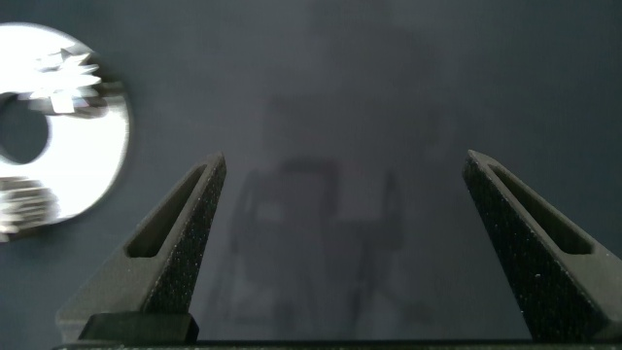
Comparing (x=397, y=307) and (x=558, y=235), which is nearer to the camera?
(x=558, y=235)

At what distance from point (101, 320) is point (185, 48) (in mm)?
212

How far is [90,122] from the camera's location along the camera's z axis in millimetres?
220

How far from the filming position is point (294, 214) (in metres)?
0.238

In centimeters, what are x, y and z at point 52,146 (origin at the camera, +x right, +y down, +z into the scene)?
(-18.5, -2.1, 22.0)

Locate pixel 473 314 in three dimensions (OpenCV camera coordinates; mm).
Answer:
(126, 111, 250)

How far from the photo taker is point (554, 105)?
246 millimetres

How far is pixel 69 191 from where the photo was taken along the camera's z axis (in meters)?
0.221

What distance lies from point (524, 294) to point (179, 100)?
0.230 m

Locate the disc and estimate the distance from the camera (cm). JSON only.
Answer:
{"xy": [92, 155], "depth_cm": 22.1}

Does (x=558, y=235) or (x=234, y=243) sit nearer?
(x=558, y=235)

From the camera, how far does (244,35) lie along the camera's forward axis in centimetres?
23.0

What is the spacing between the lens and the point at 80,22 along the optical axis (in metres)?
0.224

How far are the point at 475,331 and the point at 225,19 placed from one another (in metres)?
0.307

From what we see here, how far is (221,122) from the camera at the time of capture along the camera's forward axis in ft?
0.762

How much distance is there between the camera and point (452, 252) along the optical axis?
24.6cm

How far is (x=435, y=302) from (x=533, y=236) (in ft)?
0.614

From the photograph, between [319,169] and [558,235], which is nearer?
[558,235]
